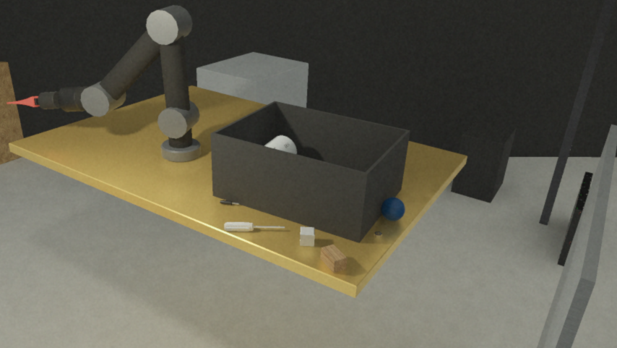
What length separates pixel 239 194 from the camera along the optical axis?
1.244m

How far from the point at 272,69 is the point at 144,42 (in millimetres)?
1232

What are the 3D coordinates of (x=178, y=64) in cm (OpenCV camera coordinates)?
(-34.6, -29.3, 135.5)

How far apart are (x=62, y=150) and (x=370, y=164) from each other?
89.1 cm

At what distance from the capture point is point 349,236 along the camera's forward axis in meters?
1.139

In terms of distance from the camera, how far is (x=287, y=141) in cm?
136.6

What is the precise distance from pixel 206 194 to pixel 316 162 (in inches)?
13.59

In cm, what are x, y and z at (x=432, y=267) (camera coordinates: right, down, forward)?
(64.5, 48.5, 266.2)

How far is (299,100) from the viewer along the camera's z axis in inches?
106.85

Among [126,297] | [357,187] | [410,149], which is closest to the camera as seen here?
[357,187]

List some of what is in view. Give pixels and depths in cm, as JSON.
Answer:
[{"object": "block", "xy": [333, 258], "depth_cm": 102.4}, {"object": "screwdriver", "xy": [244, 226], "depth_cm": 114.1}, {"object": "cube", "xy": [307, 236], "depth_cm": 109.8}, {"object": "ball", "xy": [393, 209], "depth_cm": 119.1}]

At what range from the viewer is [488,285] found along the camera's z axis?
2.551m

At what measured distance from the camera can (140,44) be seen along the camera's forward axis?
1.343 meters

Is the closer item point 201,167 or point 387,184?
point 387,184

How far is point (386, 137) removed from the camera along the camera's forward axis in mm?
1329

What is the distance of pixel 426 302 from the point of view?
2412 millimetres

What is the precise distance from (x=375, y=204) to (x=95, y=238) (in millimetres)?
2049

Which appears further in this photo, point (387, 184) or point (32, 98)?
point (32, 98)
